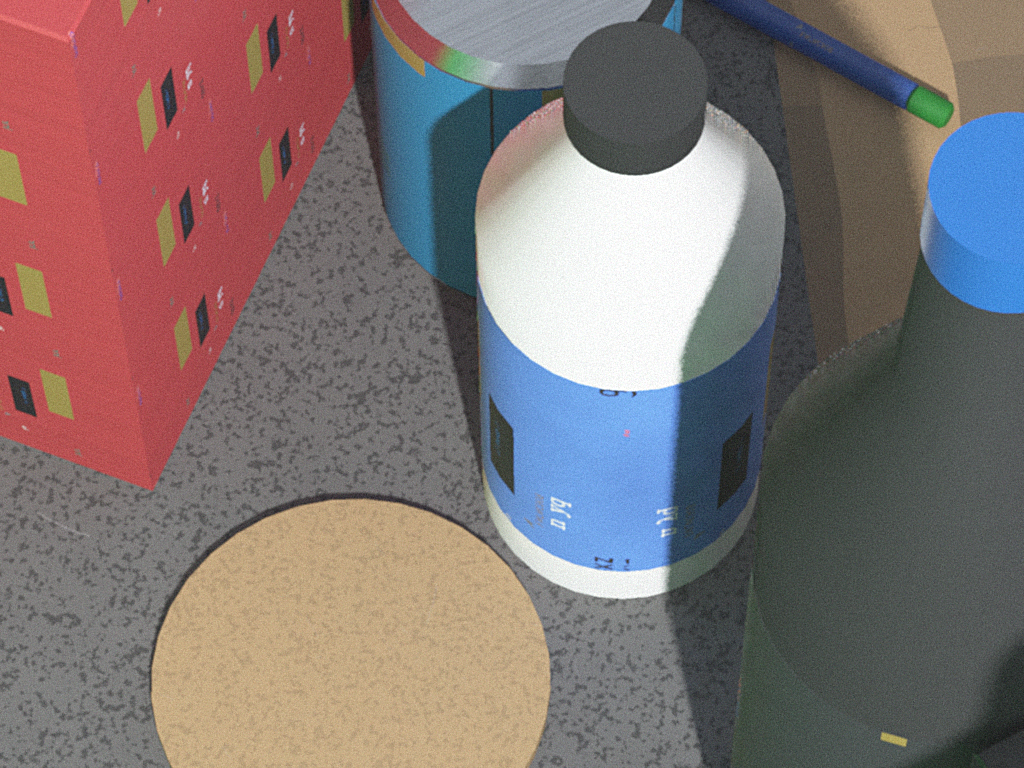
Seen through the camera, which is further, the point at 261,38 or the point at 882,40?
the point at 882,40

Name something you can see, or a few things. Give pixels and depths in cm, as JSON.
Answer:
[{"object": "bottle", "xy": [626, 320], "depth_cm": 87.7}]

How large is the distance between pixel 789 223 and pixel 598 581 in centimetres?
11.6

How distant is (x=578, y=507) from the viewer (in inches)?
37.45

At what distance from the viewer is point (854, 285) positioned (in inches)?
40.61

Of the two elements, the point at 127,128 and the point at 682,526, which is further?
the point at 682,526

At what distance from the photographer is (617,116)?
0.844 metres

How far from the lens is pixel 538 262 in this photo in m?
0.878

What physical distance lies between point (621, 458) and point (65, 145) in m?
0.149

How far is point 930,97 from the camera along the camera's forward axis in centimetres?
104.9

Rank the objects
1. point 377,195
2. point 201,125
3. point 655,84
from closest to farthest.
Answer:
point 655,84 < point 201,125 < point 377,195

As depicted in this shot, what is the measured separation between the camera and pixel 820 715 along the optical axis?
2.695 feet

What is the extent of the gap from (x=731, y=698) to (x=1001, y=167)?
305mm

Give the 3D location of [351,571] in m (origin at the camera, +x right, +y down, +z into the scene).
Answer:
(-0.039, 0.045, 0.991)

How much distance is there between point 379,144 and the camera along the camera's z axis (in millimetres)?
1015

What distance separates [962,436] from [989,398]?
1.5 centimetres

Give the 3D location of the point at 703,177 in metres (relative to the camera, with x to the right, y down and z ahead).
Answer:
(0.041, -0.044, 0.867)

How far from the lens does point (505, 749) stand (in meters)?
0.969
